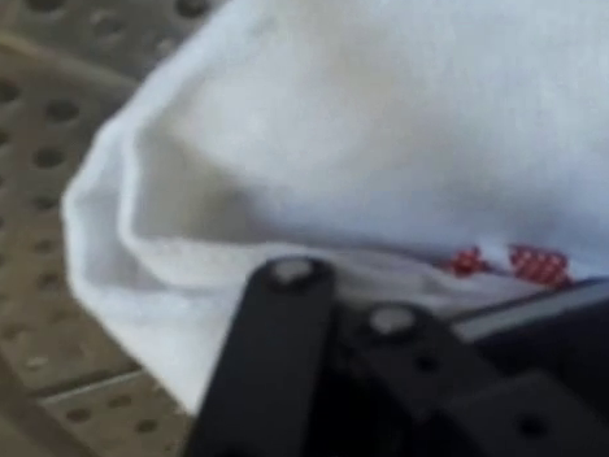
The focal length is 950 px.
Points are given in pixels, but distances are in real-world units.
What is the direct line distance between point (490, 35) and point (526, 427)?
Roughly 57 mm.
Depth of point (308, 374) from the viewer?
That's 111 mm.
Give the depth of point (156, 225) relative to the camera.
About 144 mm from the camera.
